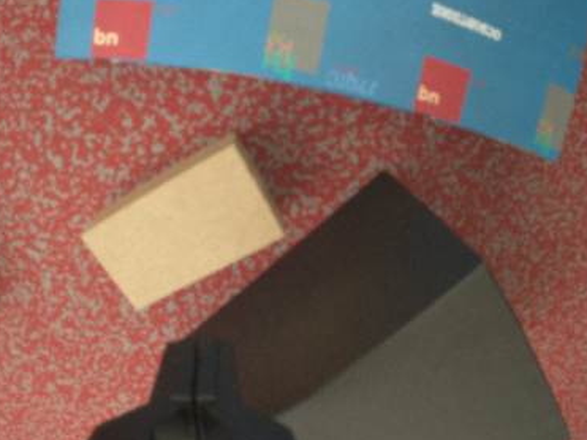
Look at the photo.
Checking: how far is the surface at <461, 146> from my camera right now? 17.0 centimeters
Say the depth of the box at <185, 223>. 14.0 centimeters
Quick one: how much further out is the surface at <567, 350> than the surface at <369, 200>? 7.1 centimeters
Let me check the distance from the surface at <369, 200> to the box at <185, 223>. 6.8 centimeters
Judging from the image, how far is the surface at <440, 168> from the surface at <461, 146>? 1.3 centimeters
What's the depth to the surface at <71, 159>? 15.1 centimeters
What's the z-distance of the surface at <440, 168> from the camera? 17.3 centimeters
